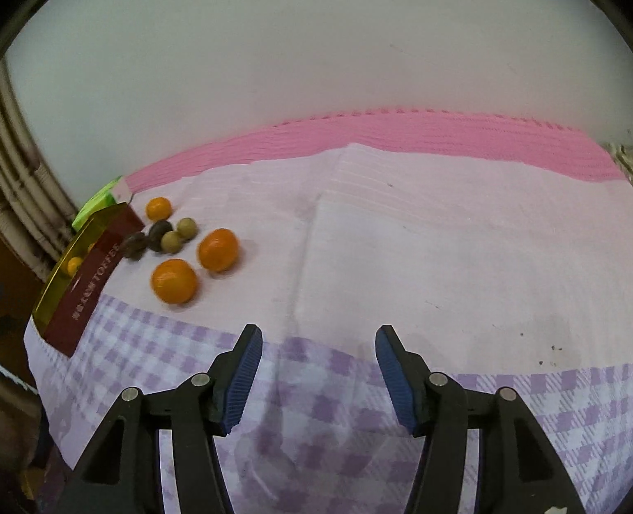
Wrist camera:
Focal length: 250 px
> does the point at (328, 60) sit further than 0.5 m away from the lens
No
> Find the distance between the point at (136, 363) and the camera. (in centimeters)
16.1
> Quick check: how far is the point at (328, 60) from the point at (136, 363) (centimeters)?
48.2
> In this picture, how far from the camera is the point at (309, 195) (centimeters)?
24.9
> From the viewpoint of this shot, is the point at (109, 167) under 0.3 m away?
No
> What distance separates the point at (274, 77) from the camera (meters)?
0.363
